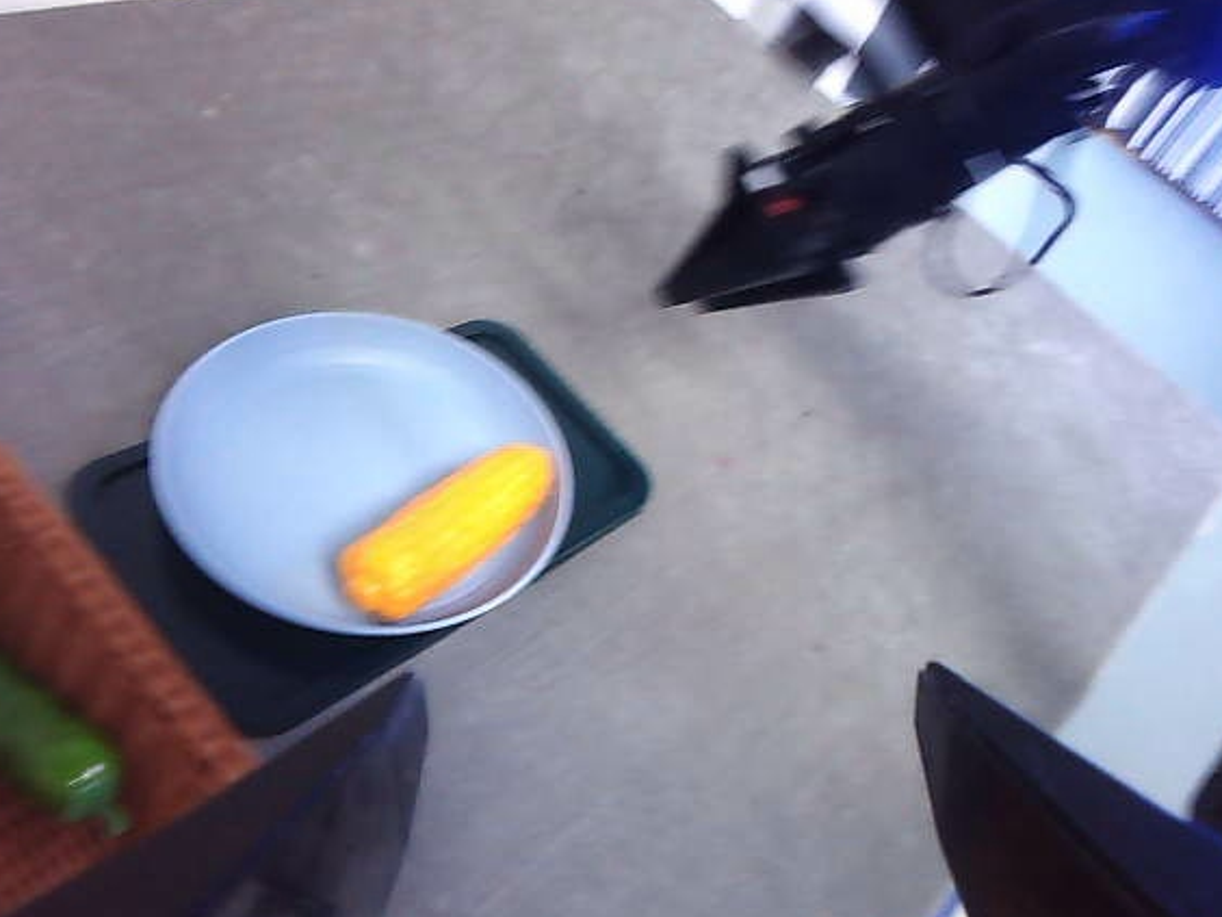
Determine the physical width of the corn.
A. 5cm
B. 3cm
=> A
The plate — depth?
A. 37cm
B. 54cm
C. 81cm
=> B
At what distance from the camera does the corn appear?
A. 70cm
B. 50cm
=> B
